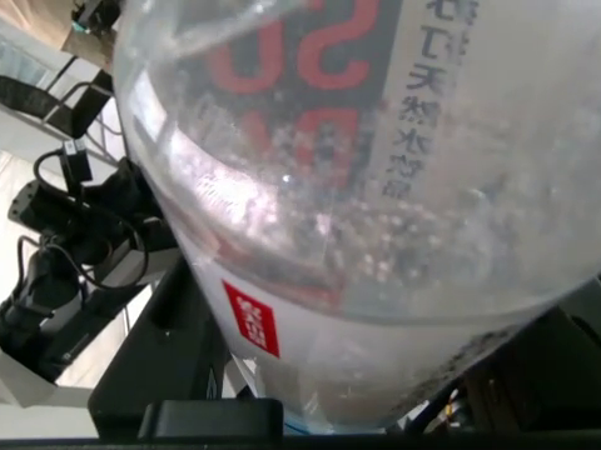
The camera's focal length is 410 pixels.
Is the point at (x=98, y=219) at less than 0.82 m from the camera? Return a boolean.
True
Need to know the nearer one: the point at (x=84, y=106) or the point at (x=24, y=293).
The point at (x=24, y=293)
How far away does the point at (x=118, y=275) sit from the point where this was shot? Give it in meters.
~0.556 m
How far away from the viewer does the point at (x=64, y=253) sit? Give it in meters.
~0.518 m
